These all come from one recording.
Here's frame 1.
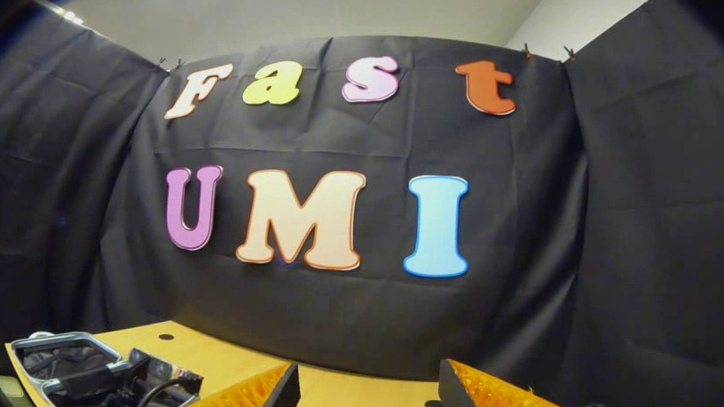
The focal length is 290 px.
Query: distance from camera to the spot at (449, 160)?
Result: approx. 828mm
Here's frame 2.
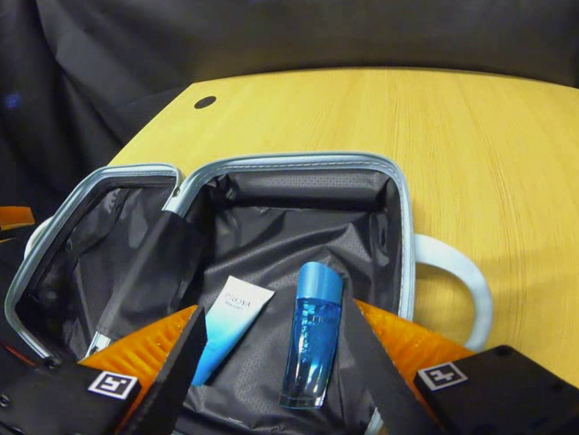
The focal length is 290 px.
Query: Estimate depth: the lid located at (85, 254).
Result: approx. 336mm
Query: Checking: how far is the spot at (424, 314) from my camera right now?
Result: approx. 246mm
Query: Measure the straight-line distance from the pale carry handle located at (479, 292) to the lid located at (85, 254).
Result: approx. 469mm
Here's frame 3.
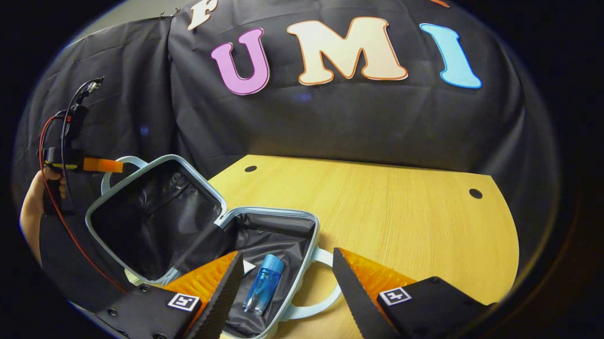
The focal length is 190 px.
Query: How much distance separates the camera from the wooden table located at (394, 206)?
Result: approx. 460mm
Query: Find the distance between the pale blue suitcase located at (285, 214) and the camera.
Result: approx. 381mm
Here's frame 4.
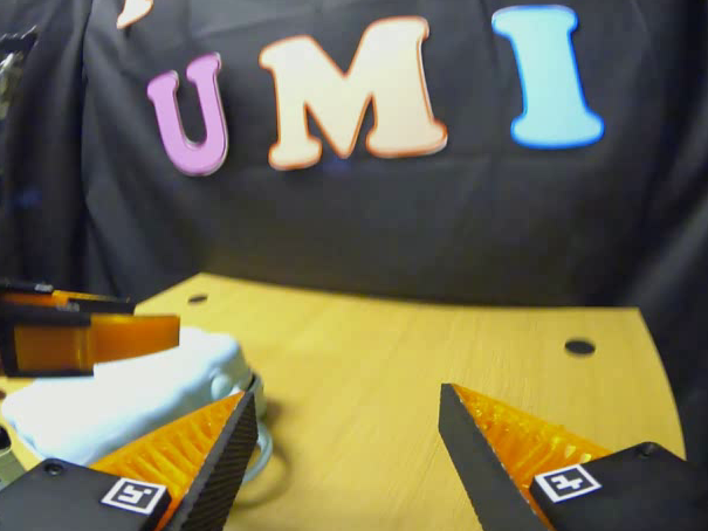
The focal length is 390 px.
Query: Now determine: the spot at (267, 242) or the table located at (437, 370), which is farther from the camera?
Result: the spot at (267, 242)
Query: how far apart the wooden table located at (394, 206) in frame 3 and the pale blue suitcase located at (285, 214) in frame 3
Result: approx. 303mm
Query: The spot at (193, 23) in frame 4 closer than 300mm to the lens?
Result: no
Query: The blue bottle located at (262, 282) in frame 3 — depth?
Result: approx. 265mm
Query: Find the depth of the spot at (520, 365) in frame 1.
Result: approx. 670mm
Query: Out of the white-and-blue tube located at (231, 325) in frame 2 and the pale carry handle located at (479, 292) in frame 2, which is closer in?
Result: the pale carry handle
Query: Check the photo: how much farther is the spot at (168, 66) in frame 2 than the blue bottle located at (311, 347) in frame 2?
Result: approx. 345mm
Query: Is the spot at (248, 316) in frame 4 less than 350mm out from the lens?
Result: no
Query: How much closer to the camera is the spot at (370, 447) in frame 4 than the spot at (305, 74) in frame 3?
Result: 123mm
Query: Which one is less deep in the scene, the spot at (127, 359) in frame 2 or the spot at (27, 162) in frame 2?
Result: the spot at (127, 359) in frame 2
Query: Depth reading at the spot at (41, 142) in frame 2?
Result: approx. 627mm
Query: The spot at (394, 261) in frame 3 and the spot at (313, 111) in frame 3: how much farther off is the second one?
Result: approx. 341mm
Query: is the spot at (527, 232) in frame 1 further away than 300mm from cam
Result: yes
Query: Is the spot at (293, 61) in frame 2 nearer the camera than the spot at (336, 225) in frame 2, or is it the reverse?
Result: the spot at (336, 225) in frame 2
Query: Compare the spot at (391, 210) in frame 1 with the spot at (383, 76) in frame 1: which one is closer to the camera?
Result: the spot at (391, 210) in frame 1
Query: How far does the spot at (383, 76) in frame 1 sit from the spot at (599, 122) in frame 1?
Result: approx. 775mm
